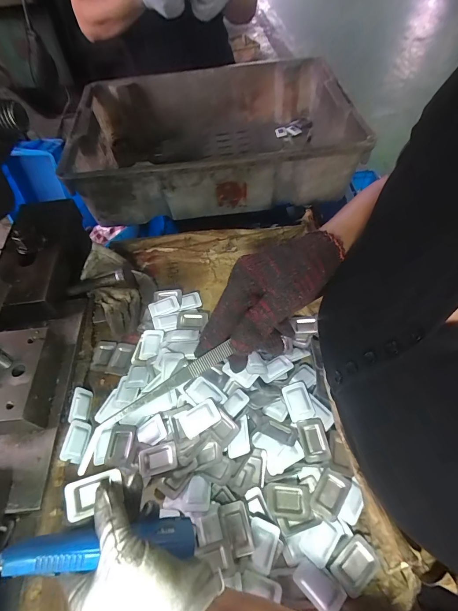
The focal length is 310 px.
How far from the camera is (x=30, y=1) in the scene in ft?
2.90

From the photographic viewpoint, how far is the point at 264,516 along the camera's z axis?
0.29 metres

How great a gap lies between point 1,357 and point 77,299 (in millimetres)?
145

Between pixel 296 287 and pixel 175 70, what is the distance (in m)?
0.79

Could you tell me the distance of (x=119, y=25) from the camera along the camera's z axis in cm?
66.7

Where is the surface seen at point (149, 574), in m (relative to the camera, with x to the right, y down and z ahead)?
(-0.048, 0.163, 0.190)

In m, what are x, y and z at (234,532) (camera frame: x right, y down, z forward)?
(0.005, 0.205, 0.282)

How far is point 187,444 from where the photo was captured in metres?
0.32

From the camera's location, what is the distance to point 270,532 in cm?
28.0

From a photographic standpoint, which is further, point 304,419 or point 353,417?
point 304,419

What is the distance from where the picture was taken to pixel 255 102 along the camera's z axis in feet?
2.71

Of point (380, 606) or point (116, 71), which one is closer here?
point (380, 606)

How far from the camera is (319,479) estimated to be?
0.30 m

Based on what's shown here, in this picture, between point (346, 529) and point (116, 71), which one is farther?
point (116, 71)

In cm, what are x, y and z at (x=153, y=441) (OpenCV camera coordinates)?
(-7.9, 14.2, 32.6)

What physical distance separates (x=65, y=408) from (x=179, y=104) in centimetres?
81.4

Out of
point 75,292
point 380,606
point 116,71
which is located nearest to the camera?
point 380,606

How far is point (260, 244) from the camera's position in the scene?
48.2cm

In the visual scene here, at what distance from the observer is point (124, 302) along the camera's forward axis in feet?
1.36

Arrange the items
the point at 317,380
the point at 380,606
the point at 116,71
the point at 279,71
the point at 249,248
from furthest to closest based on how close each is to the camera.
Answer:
the point at 116,71, the point at 279,71, the point at 249,248, the point at 317,380, the point at 380,606

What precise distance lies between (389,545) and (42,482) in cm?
31.2

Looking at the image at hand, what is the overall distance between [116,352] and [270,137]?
0.72m

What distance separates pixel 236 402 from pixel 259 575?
0.15 metres
